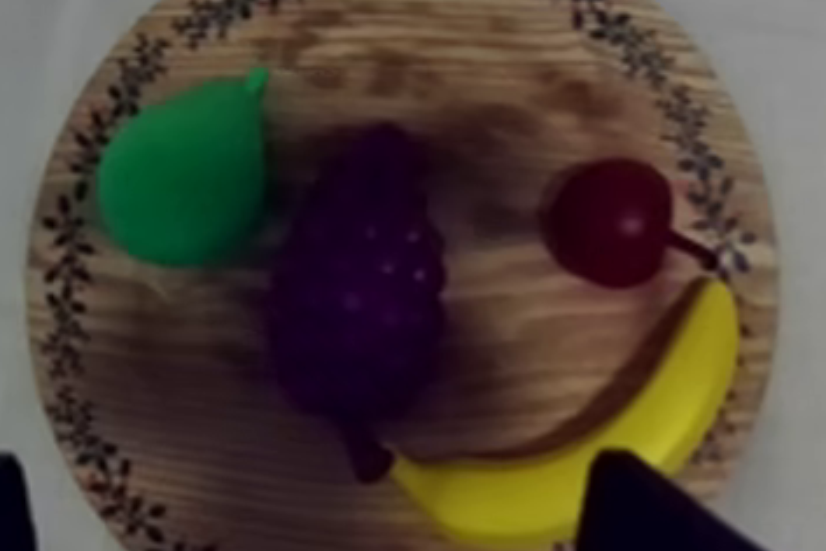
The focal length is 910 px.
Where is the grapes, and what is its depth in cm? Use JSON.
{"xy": [360, 300], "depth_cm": 31.1}
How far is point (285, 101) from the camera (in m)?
0.368
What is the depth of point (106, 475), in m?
0.360
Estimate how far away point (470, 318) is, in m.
0.352
